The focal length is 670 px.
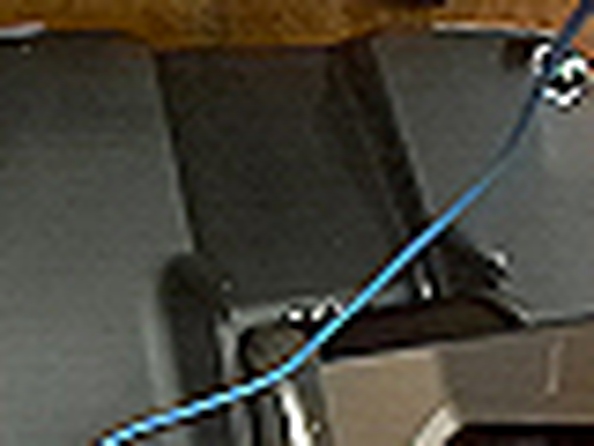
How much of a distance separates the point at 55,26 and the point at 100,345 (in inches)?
19.63

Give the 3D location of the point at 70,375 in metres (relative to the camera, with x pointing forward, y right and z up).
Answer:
(0.386, -0.134, -0.090)

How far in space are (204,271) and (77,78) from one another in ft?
0.547

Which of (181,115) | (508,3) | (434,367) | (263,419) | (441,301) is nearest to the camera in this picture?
(434,367)

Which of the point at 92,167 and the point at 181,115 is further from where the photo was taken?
the point at 181,115

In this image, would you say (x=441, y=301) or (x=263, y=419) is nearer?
(x=263, y=419)

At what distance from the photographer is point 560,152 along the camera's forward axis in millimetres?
617

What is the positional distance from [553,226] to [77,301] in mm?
391

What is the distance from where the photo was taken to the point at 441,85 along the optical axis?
1.931 ft

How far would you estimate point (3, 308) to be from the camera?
1.277 ft

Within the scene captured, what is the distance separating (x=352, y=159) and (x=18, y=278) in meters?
0.285

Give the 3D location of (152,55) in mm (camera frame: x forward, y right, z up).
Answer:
(489, -108, 124)

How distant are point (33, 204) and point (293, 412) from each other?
0.691 ft

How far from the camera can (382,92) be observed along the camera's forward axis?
566 millimetres

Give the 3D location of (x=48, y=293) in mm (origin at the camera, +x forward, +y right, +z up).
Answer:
(400, -153, -44)

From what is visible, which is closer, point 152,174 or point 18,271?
point 18,271

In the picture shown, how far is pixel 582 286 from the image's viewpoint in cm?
58.1

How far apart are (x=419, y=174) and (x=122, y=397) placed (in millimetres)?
290

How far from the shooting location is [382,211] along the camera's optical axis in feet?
1.806

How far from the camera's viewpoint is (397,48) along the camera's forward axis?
0.585 meters

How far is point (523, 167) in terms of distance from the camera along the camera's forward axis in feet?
1.949

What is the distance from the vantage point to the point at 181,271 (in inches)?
16.80

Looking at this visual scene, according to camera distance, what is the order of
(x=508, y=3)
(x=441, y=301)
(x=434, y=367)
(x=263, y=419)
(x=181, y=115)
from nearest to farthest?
(x=434, y=367) < (x=263, y=419) < (x=441, y=301) < (x=181, y=115) < (x=508, y=3)
